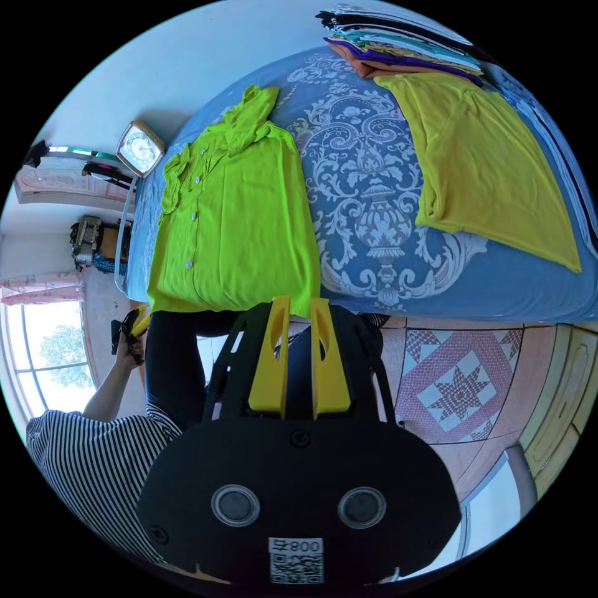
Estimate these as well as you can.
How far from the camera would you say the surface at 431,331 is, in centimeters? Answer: 101.1
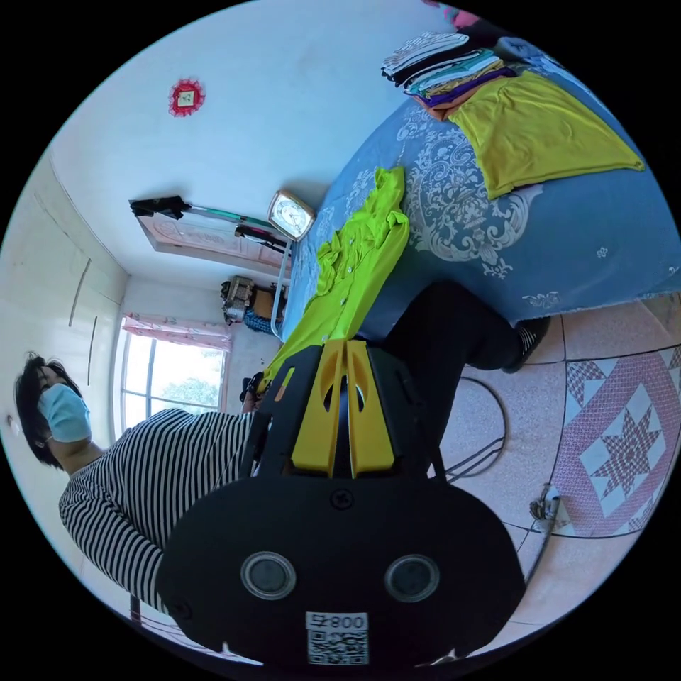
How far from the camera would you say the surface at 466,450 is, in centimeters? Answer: 112.0
